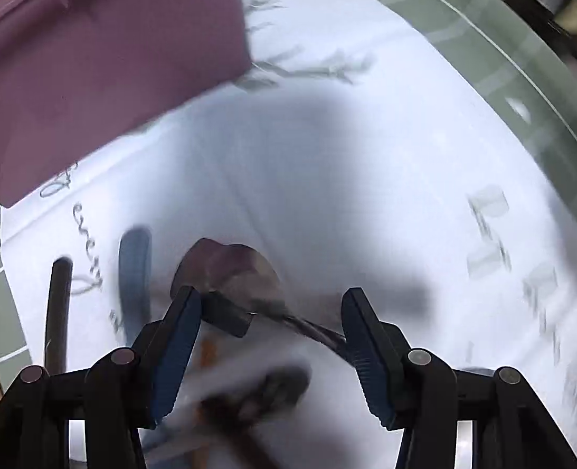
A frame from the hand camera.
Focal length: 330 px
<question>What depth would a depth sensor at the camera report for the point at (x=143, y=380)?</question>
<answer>That's 7.0 centimeters.</answer>
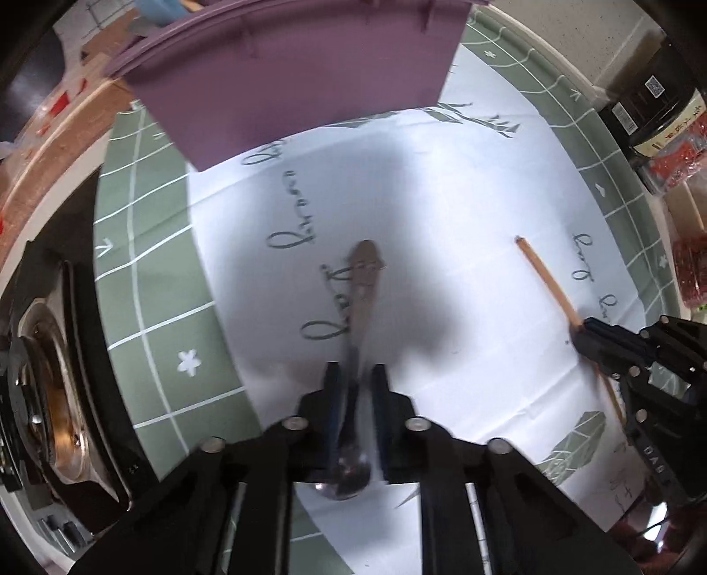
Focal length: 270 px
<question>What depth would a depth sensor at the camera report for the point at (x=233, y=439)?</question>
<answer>That's 11.9 centimeters.</answer>
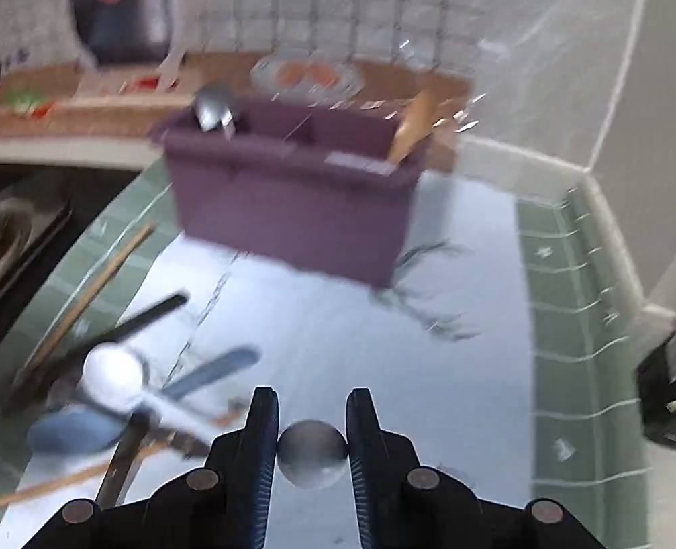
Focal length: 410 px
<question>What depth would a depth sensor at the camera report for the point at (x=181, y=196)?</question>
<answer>That's 30.4 centimeters.</answer>
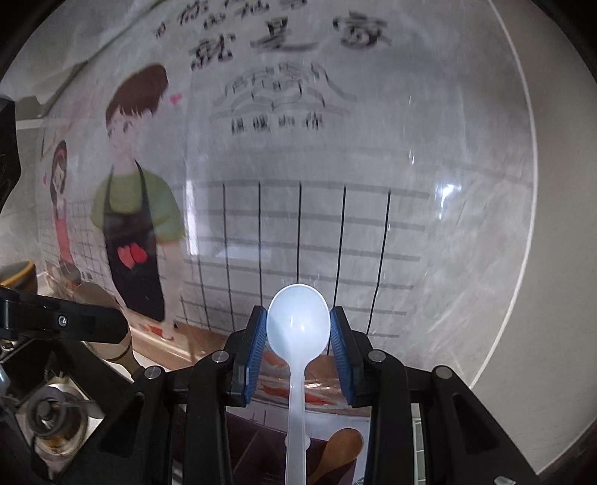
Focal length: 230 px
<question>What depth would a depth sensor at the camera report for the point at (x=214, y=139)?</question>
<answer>That's 21.2 centimeters.</answer>
